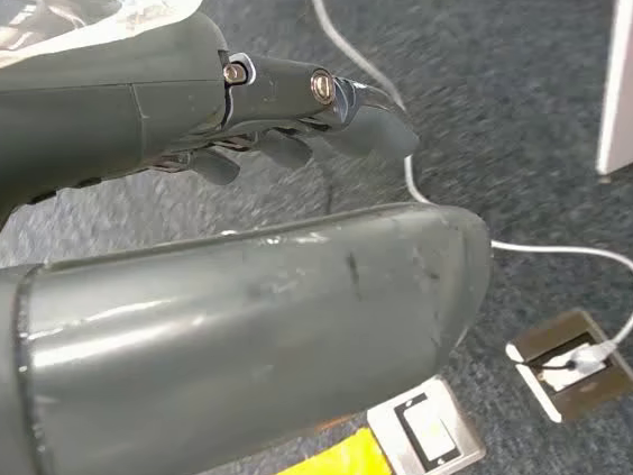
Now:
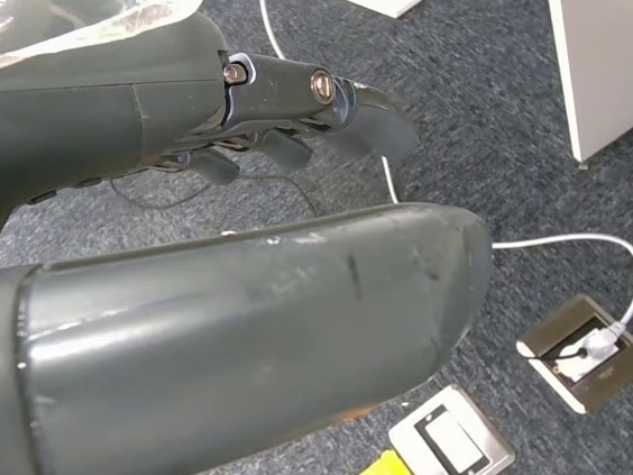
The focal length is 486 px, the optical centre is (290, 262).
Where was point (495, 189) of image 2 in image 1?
[513, 188]
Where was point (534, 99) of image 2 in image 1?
[569, 102]
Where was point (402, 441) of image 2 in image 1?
[379, 422]
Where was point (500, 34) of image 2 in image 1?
[547, 26]
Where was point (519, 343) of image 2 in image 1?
[509, 345]
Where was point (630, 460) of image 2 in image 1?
[594, 473]
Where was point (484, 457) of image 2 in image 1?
[456, 449]
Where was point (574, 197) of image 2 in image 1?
[590, 209]
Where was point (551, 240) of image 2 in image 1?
[559, 250]
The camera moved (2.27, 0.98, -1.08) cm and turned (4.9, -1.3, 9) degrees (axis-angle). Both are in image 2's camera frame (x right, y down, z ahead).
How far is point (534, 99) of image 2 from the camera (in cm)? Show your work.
Same point in image 1: (569, 102)
Lens distortion: small
Without the rotation = (569, 102) rotated by (-4.9, 1.3, -9) degrees = (551, 104)
Disparity in x = 551 - 534 = 17 px
Pixels from centre = 551 - 290 = 261 px
Depth = (focal length * move right - pixels from centre * move ahead) / disparity = (486 * 2.27 - 261 * (-1.08)) / 17 = (1103.22 - (-281.88)) / 17 = 1385.1 / 17 = 81.5 cm
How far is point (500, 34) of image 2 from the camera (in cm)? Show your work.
Same point in image 1: (547, 26)
Lens distortion: small
Without the rotation = (547, 26) rotated by (-4.9, 1.3, -9) degrees = (515, 37)
Disparity in x = 515 - 500 = 15 px
Pixels from centre = 515 - 290 = 225 px
Depth = (focal length * move right - pixels from centre * move ahead) / disparity = (486 * 2.27 - 225 * (-1.08)) / 15 = (1103.22 - (-243)) / 15 = 1346.22 / 15 = 89.7 cm
